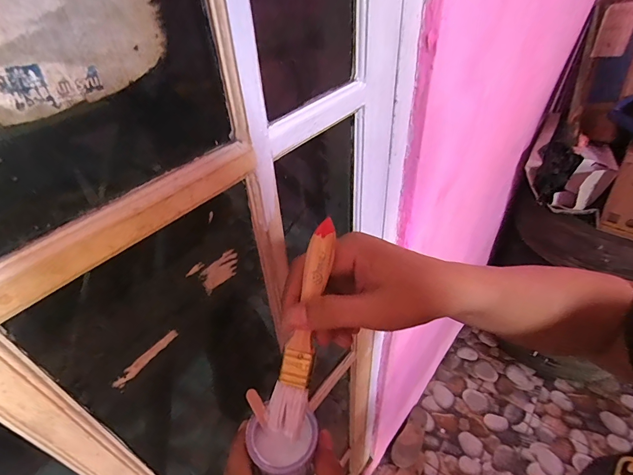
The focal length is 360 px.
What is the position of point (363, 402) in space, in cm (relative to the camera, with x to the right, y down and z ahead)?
(12.6, 44.1, 97.5)

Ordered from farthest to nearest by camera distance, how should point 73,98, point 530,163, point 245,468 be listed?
point 530,163 > point 245,468 > point 73,98

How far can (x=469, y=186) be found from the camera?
3.923 ft

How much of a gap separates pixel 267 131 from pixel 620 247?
51.21 inches

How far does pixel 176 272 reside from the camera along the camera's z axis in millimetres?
1220

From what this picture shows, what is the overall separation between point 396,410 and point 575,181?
41.48 inches

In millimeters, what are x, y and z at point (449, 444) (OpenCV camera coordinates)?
(514, 799, 1408)

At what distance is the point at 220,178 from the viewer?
259mm

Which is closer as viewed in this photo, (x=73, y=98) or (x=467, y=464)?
(x=73, y=98)

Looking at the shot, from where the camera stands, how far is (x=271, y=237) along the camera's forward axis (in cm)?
33.6

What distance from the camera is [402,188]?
0.527 meters

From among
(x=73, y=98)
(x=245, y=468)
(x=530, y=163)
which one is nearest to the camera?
(x=73, y=98)

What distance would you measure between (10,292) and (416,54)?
0.416m

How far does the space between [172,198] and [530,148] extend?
4.112ft

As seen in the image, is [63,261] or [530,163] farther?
[530,163]

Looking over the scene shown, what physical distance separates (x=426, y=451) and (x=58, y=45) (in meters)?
1.606

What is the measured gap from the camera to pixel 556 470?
1342mm

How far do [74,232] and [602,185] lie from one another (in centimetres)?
140.9

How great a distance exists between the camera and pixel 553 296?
320mm

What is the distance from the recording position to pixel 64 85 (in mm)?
176

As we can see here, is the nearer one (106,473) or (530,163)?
(106,473)

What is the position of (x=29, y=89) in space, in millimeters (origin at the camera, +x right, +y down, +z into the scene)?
(-131, -68, 167)

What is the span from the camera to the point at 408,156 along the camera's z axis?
0.491 m
